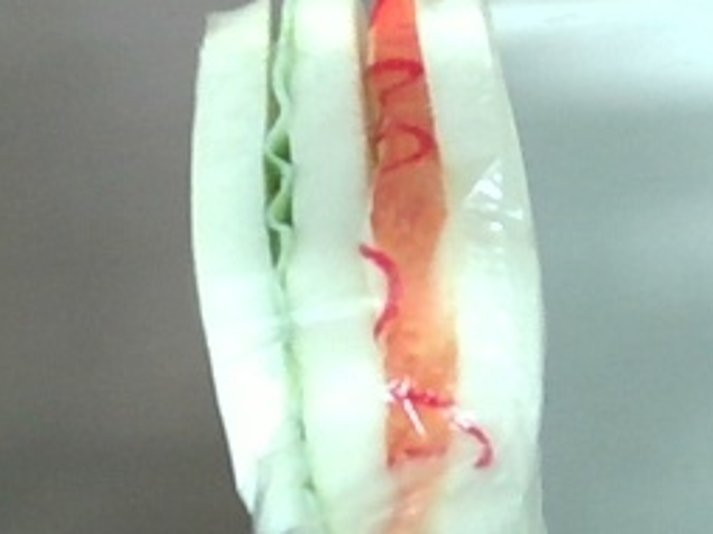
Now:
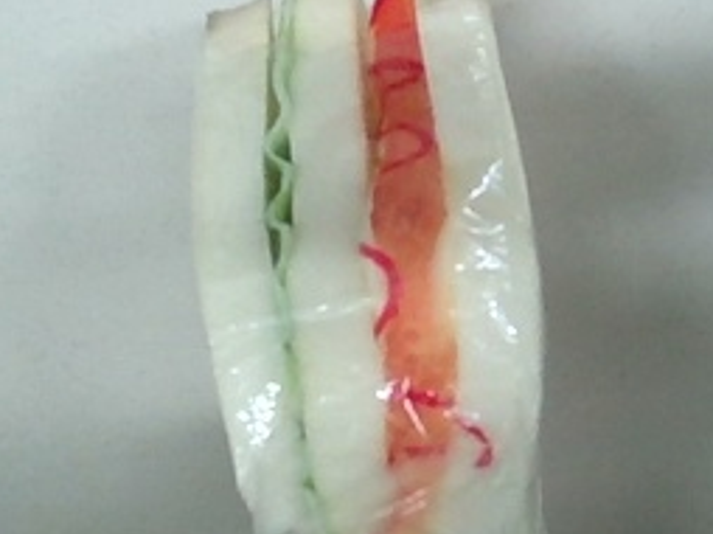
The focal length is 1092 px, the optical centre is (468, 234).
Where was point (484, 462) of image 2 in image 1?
moved
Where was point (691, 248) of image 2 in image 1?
out of view
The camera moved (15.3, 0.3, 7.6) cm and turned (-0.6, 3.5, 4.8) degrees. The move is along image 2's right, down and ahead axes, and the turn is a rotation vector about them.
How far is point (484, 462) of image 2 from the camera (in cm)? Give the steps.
Match in image 1: it moved, so can't triangulate
Estimated depth ≈ 13.4 cm
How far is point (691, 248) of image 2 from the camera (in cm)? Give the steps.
Match in image 1: out of view, so can't triangulate
Estimated depth ≈ 24.2 cm
